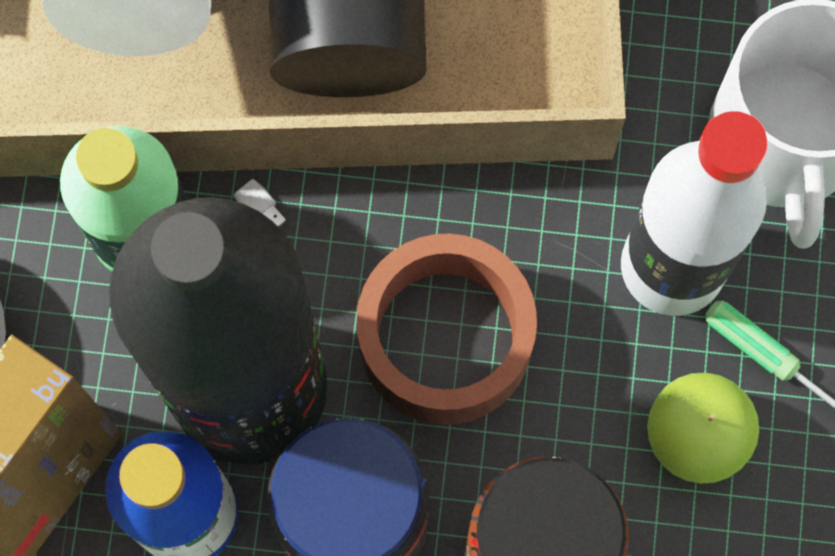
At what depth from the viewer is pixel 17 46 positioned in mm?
1180

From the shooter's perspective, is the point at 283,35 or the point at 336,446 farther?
the point at 283,35

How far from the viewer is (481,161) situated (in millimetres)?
1162

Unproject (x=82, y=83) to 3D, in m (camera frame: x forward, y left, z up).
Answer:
(1.174, 0.195, 0.113)

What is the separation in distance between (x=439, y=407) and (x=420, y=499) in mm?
86

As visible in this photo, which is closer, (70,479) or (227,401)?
(227,401)

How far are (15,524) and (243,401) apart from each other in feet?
0.549

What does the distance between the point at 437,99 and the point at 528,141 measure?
72 mm

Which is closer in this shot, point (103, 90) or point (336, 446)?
point (336, 446)

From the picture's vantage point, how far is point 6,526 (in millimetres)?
1020

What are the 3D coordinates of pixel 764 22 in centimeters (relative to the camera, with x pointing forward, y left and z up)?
(108.4, -18.7, 13.8)

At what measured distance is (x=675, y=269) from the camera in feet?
3.442

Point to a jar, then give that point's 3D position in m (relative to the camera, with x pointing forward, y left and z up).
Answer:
[349, 493], at (1.007, 0.034, -0.108)

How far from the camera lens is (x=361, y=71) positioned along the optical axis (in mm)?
1130

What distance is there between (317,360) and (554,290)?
0.178m

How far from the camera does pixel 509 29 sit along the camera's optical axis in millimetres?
1182

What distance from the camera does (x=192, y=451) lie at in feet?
3.311

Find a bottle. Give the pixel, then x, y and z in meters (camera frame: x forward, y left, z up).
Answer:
(222, 327), at (0.870, 0.084, -0.021)

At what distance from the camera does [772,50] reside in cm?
115.0
